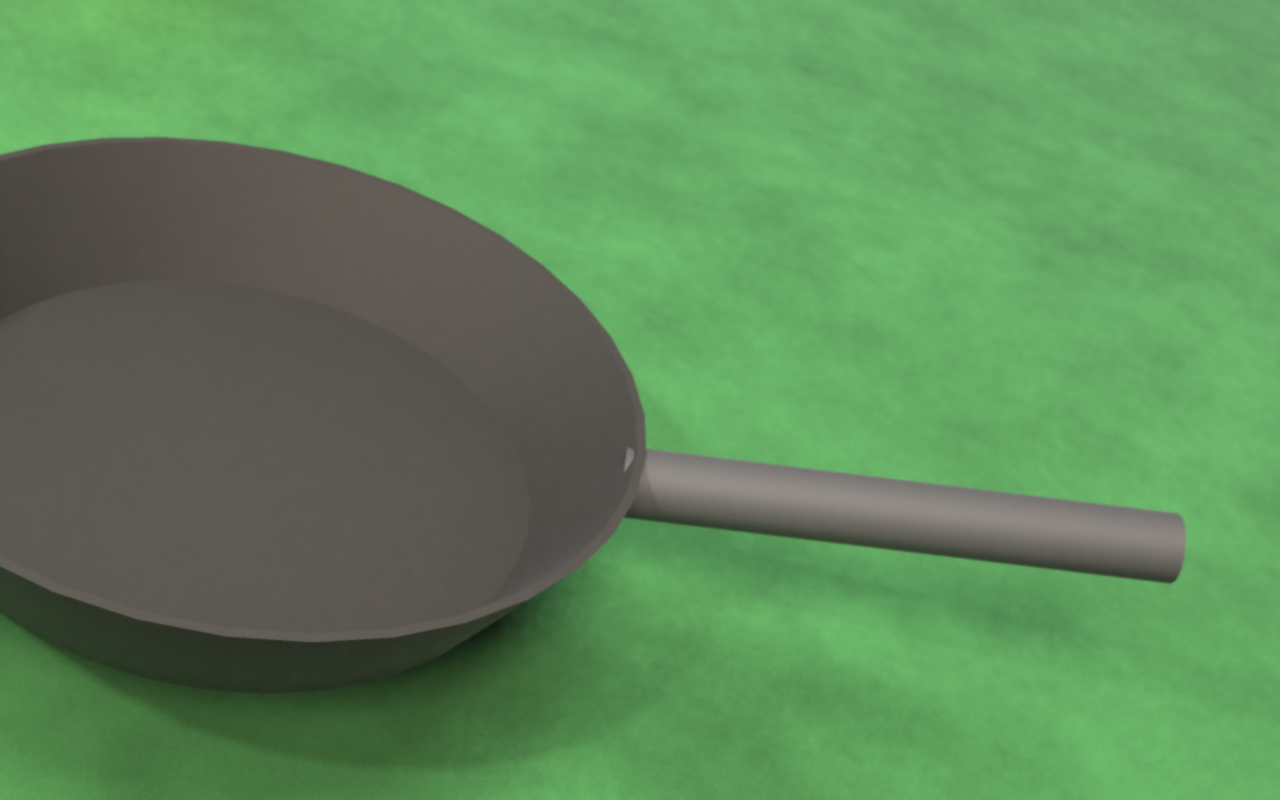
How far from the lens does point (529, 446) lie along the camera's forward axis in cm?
56.5

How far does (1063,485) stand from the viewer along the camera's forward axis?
25.99 inches

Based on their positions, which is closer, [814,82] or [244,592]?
[244,592]

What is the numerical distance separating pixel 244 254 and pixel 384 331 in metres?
0.06

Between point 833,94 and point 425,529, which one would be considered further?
point 833,94

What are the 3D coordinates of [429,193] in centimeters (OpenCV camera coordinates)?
(-8.6, -8.5, 69.6)

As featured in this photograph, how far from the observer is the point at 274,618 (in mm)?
476

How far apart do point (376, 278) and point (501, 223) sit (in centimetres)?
10.2

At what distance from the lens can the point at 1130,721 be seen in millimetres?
557

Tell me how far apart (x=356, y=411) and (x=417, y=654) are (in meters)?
0.13

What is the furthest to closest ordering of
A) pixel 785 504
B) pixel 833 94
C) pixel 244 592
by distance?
pixel 833 94 > pixel 785 504 > pixel 244 592

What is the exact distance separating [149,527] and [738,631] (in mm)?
182

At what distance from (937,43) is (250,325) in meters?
0.56

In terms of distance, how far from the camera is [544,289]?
58.4 cm

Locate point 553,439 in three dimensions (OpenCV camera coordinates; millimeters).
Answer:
(-29, 13, 559)

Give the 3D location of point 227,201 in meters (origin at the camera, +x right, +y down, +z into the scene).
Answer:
(-0.144, -0.069, 0.593)

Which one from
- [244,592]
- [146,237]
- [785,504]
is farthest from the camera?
[146,237]

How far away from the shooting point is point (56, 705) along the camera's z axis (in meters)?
0.43

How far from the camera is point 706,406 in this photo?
0.63 m

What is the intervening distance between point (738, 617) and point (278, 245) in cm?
21.0

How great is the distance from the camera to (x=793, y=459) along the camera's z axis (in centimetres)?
62.0

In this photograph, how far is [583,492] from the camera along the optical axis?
52.7 cm
